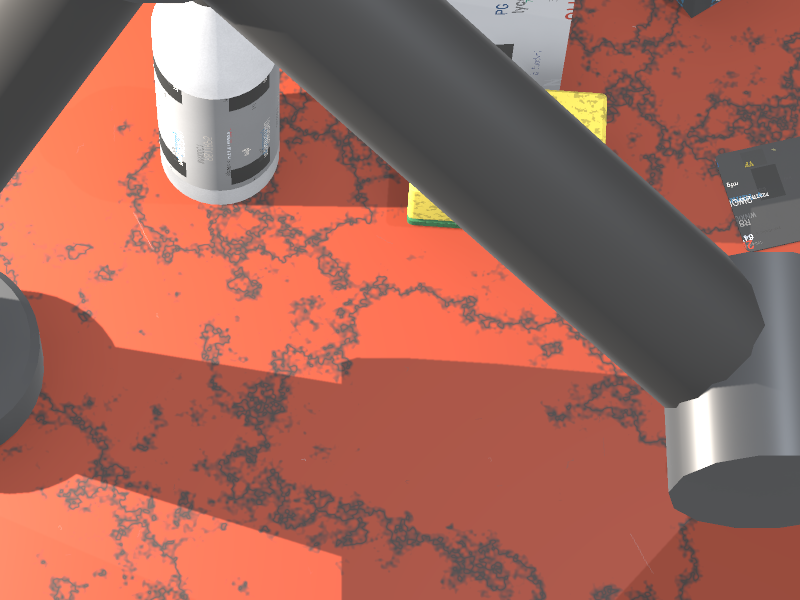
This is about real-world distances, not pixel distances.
- the spot at (733, 168) to the spot at (32, 82) dist: 0.47 m.
- the spot at (124, 43) to the spot at (219, 129) dist: 0.13 m.
- the spot at (554, 327) to the spot at (39, 457) dist: 0.25 m.
